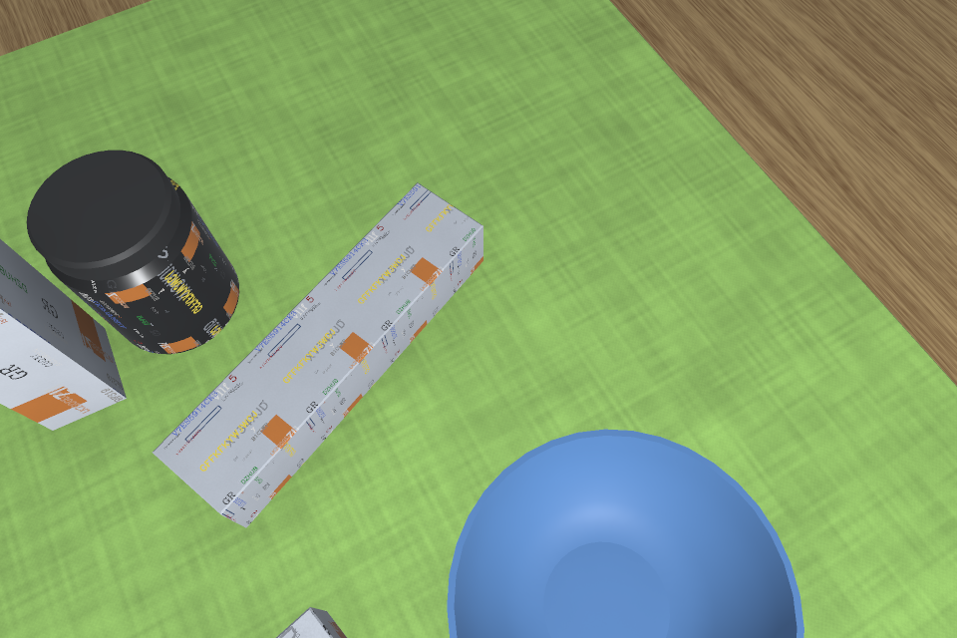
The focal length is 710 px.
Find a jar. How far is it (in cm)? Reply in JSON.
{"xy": [134, 250], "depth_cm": 31.5}
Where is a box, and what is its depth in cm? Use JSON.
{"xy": [323, 356], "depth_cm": 35.6}
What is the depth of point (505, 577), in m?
0.34
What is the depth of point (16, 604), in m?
0.34
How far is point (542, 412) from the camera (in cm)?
38.5
